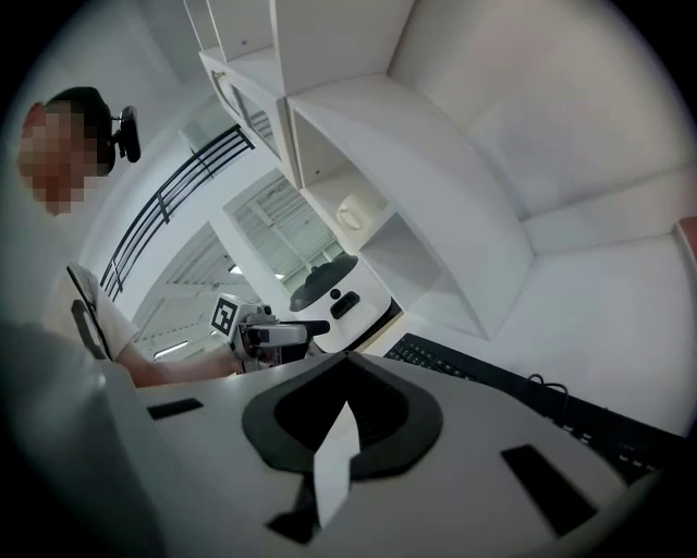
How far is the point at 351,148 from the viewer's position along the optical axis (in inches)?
7.03

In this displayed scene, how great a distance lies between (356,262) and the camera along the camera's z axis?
0.88m

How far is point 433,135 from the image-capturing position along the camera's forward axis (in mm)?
200

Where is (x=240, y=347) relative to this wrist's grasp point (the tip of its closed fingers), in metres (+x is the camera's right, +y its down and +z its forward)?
(-0.165, 0.057, 0.110)

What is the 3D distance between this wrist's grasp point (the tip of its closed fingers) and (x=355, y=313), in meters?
0.73

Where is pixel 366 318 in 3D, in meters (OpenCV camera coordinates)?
(0.076, 0.219, 0.830)

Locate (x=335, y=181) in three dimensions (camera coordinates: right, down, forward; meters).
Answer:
(-0.046, -0.277, 0.446)

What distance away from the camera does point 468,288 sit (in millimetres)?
196

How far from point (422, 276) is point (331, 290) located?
467mm

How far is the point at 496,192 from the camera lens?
211mm

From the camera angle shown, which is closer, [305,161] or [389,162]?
[389,162]

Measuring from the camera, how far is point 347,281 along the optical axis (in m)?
0.83

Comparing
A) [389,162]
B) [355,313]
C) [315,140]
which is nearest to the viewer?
[389,162]

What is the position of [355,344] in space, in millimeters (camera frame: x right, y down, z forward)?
(20, 350, 804)

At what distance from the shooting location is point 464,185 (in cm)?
20.1

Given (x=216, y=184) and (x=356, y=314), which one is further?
(x=216, y=184)

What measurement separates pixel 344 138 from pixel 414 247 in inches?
14.46

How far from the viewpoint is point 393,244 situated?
0.46m

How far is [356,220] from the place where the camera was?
354 mm

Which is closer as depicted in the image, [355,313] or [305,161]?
[305,161]

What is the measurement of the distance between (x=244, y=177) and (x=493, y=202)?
2.20 metres

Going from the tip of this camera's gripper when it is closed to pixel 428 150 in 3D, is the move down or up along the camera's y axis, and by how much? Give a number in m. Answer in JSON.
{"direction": "up", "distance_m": 0.236}

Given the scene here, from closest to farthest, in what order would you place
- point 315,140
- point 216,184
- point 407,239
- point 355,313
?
point 315,140 < point 407,239 < point 355,313 < point 216,184

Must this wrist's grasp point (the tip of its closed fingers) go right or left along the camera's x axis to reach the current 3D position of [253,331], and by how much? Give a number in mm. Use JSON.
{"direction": "left", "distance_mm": 143}

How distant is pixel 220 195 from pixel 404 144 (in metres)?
2.15

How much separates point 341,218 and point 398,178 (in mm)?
203

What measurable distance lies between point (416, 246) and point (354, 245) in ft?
0.64
